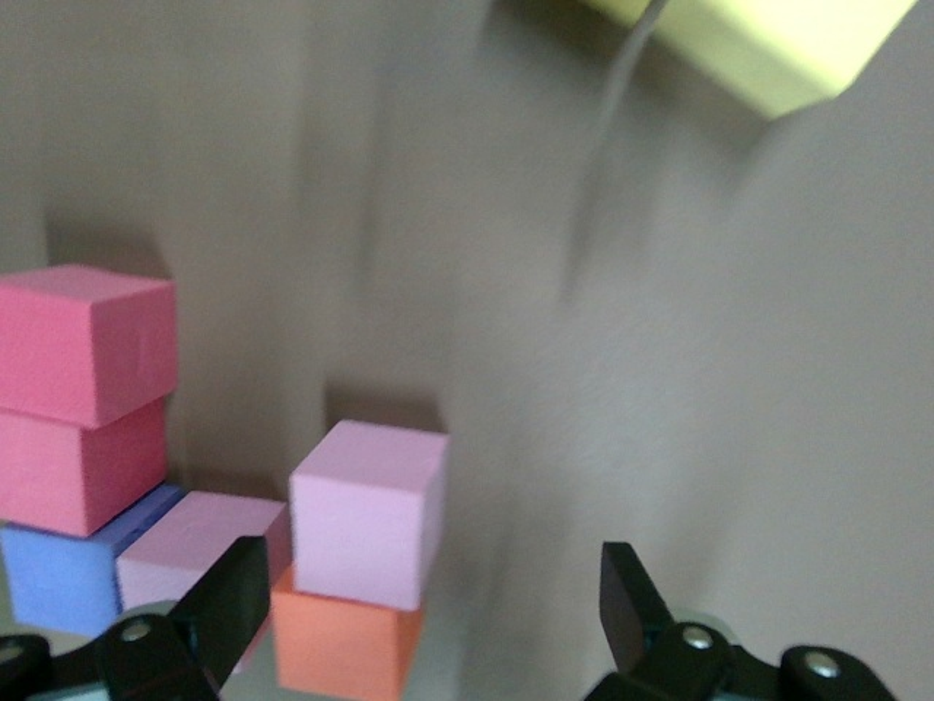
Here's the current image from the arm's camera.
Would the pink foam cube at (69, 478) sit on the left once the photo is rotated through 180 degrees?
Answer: no
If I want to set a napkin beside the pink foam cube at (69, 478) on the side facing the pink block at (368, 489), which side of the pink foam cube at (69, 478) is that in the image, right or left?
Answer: right
